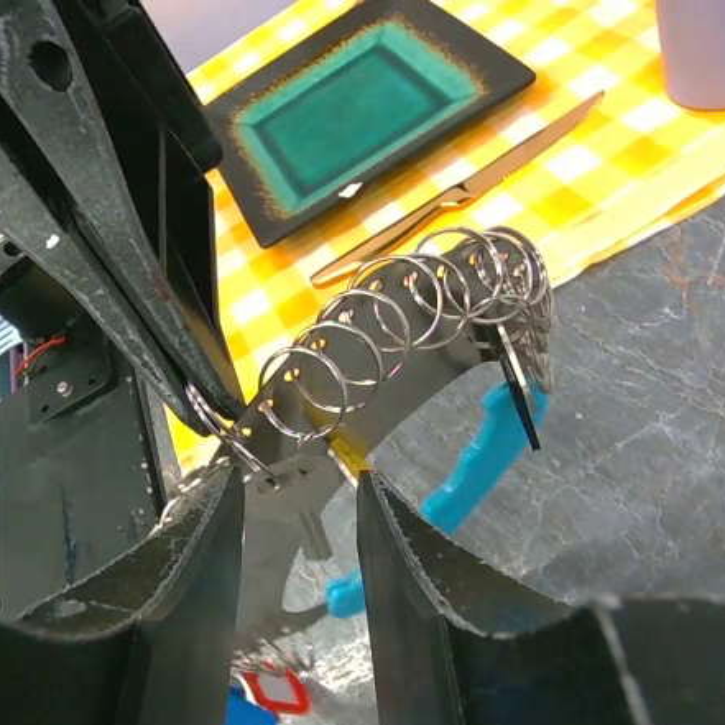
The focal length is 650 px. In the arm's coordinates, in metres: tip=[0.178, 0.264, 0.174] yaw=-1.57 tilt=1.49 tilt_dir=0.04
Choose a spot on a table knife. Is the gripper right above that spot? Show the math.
Table knife: at (489, 176)
Where the gripper would land: (450, 650)
Offset right in the image ≈ 0.064 m
Offset up in the image ≈ 0.271 m
Image right, in the arm's axes = (cos(yaw), sin(yaw)) = (cos(-1.57), sin(-1.57)) = (0.001, -1.000)
Image up, in the arm's axes = (-sin(yaw), cos(yaw)) = (1.000, 0.001)
Move = offset right * image right + offset up * image up = 0.064 * (0.001, -1.000) + 0.271 * (1.000, 0.001) = (0.271, -0.064) m
Target = tip + move = (0.178, 0.264) + (0.271, -0.064) = (0.449, 0.200) m
Distance to move = sqrt(0.271^2 + (-0.064)^2) = 0.278 m
Lined up (within 0.02 m)? 0.278 >= 0.02, so no
